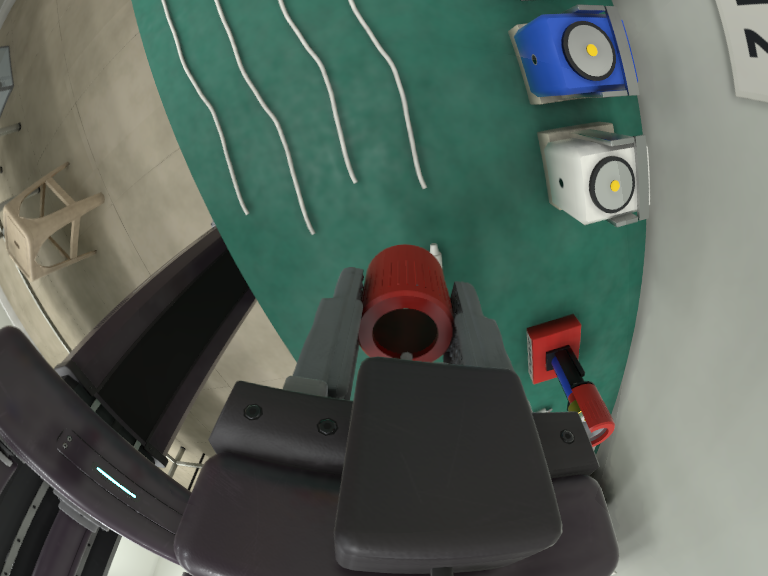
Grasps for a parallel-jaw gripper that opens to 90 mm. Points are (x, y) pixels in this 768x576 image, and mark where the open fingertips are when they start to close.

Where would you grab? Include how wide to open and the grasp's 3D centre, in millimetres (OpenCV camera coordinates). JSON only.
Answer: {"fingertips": [[561, 0], [587, 112]], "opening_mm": 85, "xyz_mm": [132, -159, 142]}

